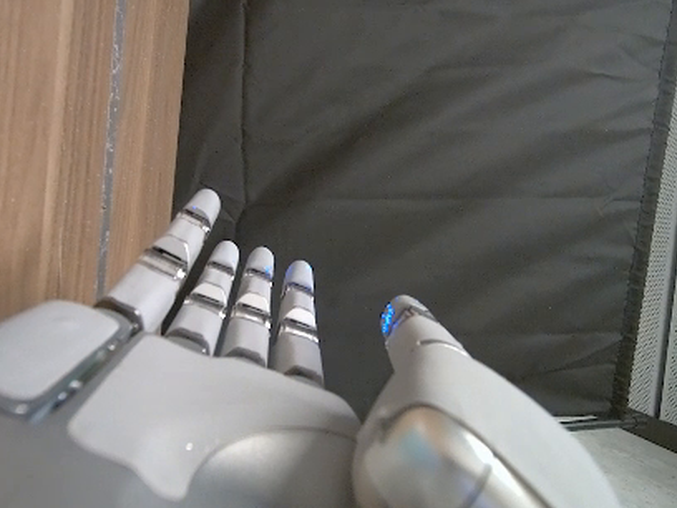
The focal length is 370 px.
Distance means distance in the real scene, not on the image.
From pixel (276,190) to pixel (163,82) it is 8.7 inches.
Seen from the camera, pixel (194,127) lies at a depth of 21.3 inches.
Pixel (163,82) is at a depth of 16.1 inches.
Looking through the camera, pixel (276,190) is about 23.0 inches away.
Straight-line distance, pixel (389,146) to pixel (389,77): 3.9 inches.
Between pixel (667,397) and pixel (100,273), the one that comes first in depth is pixel (100,273).
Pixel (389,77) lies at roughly 24.6 inches from the camera.
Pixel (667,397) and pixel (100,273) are 64.8 inches apart.
